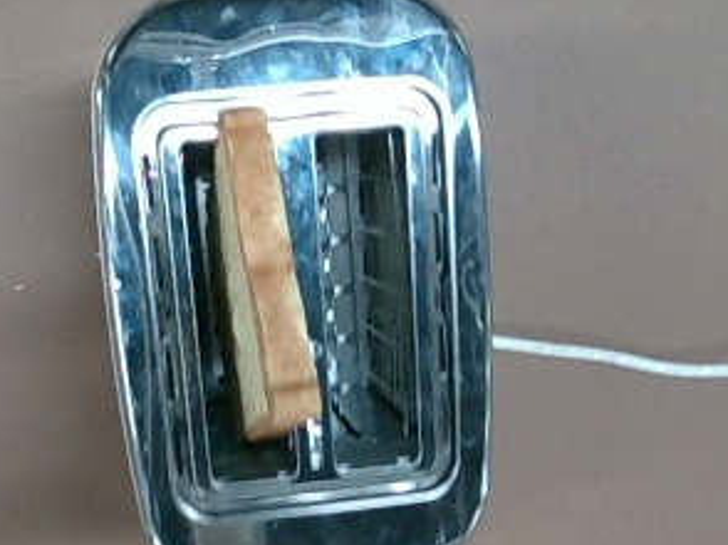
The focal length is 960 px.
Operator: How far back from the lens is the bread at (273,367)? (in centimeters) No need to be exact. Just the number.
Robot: 33
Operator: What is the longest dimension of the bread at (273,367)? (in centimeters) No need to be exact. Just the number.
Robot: 12
